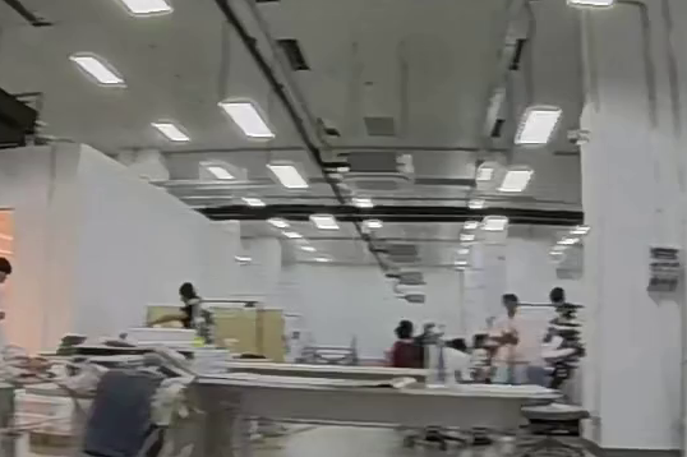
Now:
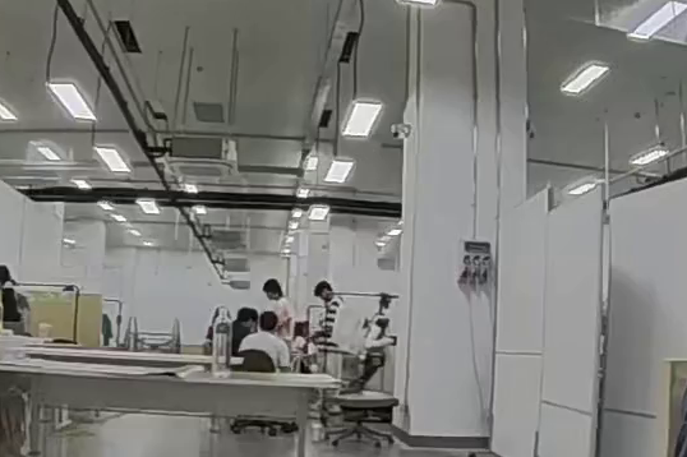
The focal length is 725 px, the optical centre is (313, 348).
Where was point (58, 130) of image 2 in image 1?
[231, 150]
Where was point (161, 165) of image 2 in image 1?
[336, 180]
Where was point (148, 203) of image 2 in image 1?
[323, 219]
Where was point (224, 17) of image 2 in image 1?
[392, 30]
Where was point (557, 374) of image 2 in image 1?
out of view
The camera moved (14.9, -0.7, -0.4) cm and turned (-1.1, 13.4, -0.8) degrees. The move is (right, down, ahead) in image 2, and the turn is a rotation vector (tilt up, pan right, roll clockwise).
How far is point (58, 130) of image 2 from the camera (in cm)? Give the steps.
Match in image 1: (231, 150)
Lens distortion: too large to triangulate
Depth by eye ≈ 783.4 cm
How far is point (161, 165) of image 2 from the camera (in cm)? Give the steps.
Match in image 1: (336, 180)
Lens distortion: small
Corrected for the turn = (336, 180) rotated by (1.1, -13.4, 0.8) degrees = (167, 161)
Shift in x = 167 − 161 = 6 px, too small to triangulate
Depth by eye ≈ 771.4 cm
